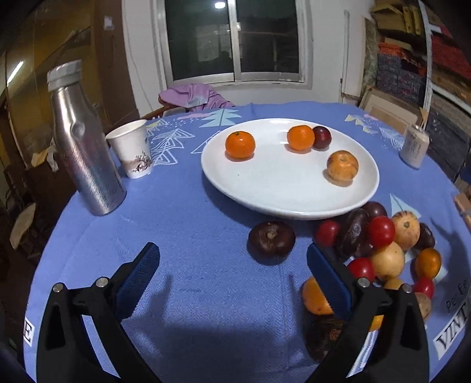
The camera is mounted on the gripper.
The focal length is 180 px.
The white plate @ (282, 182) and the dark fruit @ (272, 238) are 0.106 meters apart.
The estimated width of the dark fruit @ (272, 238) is 0.041 meters.
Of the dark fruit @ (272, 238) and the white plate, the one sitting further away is the white plate.
